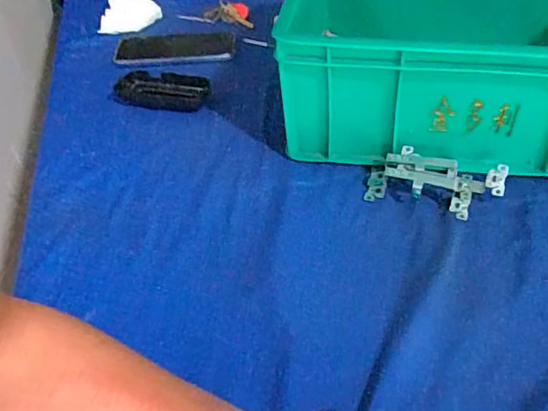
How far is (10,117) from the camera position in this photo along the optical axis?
116.4 cm

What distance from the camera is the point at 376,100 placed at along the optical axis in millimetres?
503

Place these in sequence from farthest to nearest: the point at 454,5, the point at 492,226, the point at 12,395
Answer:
1. the point at 454,5
2. the point at 492,226
3. the point at 12,395

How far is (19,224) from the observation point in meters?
1.243

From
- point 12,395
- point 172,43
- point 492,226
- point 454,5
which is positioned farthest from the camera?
point 172,43

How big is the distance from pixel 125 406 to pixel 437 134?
1.207ft

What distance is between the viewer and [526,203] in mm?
493

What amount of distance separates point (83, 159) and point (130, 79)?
0.151 m

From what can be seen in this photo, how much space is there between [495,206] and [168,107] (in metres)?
0.398

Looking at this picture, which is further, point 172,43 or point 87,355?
point 172,43

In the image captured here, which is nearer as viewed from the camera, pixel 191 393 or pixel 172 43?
pixel 191 393

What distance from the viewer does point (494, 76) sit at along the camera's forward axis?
0.452 m

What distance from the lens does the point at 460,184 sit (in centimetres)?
51.6

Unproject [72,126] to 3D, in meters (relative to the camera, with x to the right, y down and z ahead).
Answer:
(-0.225, -0.090, 0.632)

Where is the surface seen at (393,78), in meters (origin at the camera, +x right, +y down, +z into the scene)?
(0.113, -0.119, 0.477)

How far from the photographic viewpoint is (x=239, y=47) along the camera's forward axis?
76.5cm

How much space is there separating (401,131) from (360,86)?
0.218ft

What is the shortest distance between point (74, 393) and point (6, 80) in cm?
99.0

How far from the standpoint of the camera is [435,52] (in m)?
0.447

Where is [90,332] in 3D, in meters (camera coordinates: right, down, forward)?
(-0.117, 0.083, 0.362)

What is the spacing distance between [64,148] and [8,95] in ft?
2.164

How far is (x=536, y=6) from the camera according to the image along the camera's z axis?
0.666 m
